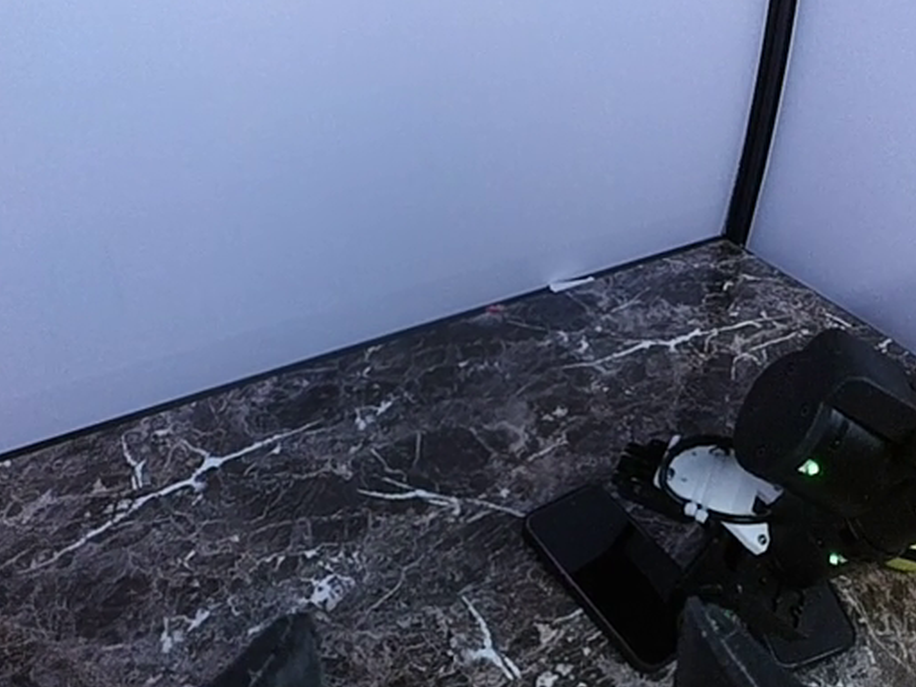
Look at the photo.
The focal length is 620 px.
Which way is the phone at (604, 558), left or right of the gripper jaws?
Answer:
right
